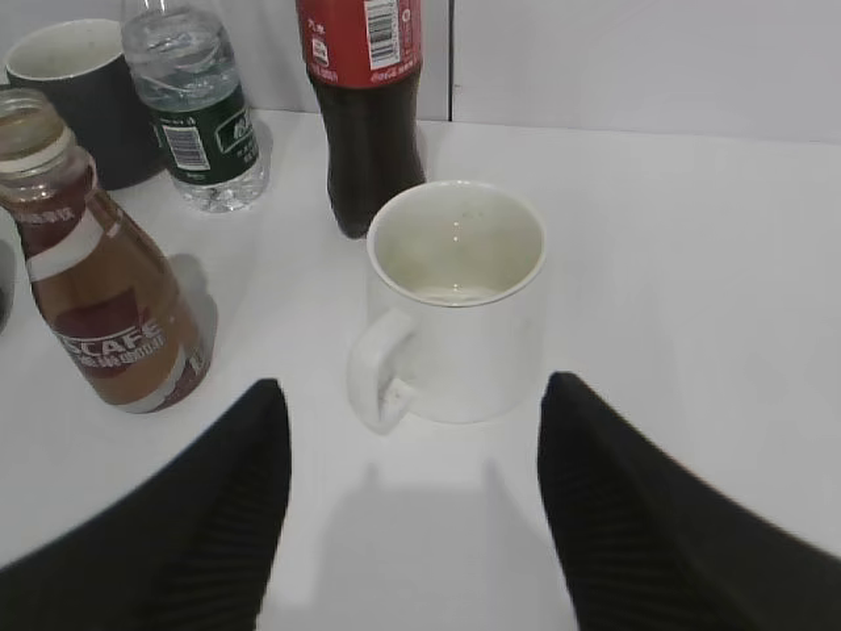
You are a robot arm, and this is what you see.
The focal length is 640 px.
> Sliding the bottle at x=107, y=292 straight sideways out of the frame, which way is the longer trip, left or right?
right
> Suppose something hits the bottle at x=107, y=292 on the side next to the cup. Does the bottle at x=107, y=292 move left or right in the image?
left
